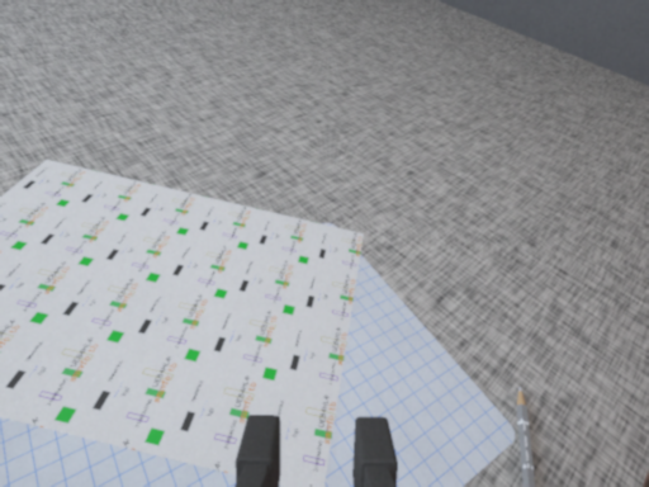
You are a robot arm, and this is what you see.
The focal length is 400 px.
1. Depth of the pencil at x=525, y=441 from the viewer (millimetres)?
247
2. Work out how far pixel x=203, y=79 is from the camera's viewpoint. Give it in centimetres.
52.6
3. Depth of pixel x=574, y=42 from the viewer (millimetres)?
841
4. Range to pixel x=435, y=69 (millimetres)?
677
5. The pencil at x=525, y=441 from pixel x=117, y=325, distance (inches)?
10.6
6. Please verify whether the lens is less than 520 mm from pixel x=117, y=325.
Yes
